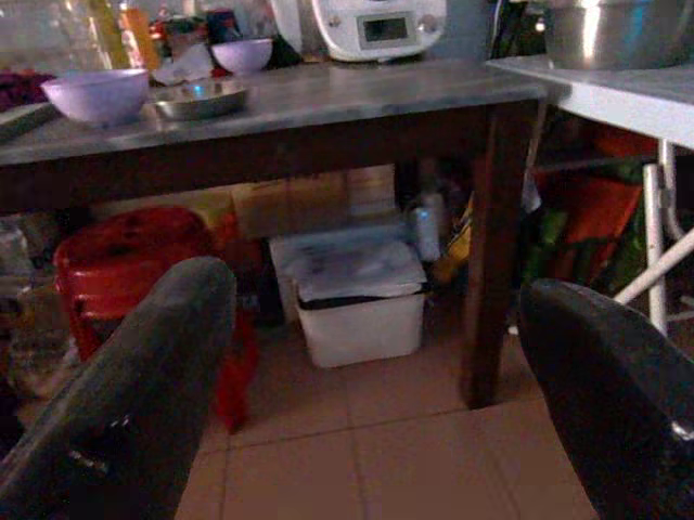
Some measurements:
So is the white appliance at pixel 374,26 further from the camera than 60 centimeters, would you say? Yep.
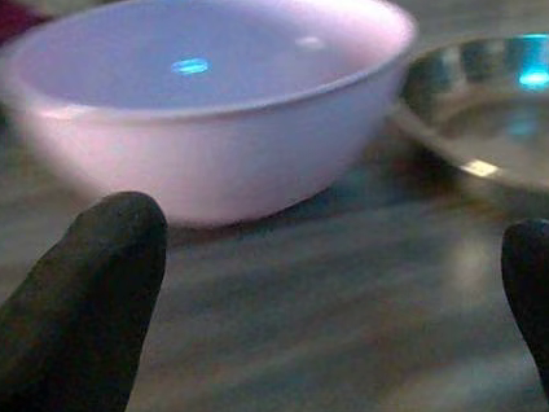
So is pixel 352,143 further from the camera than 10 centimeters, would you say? Yep.
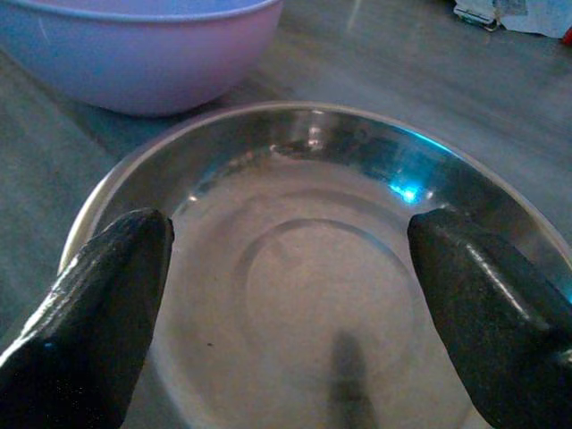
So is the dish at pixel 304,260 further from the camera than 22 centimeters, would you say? Nope.
